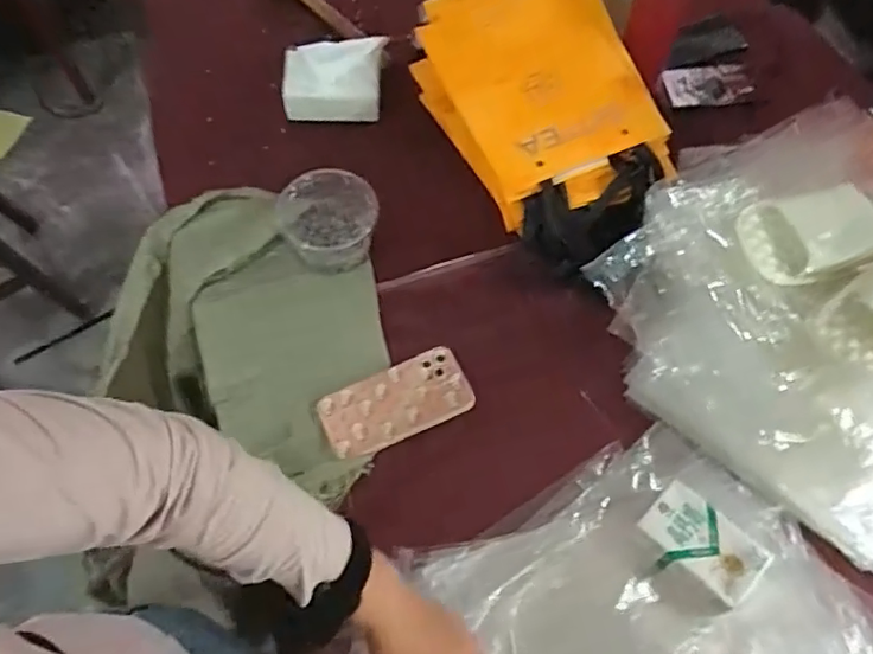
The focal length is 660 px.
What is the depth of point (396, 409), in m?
0.730
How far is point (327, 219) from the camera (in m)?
0.765
